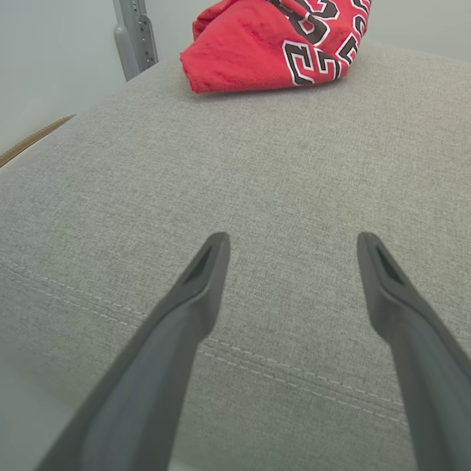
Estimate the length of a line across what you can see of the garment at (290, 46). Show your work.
Real size ≈ 15.5 cm
Edge pixels: (190, 46), (358, 46)
Apparent size = 358 − 190 = 168 px
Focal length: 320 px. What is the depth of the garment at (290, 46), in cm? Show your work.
Distance = focal length × real size / apparent size = 320 × 15.5 / 168 = 29.5 cm
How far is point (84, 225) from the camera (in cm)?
19.5
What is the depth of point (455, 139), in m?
0.262
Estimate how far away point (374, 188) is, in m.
0.220
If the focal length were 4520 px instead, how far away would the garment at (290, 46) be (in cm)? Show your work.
Distance = focal length × real size / apparent size = 4520 × 15.5 / 168 = 417.0 cm
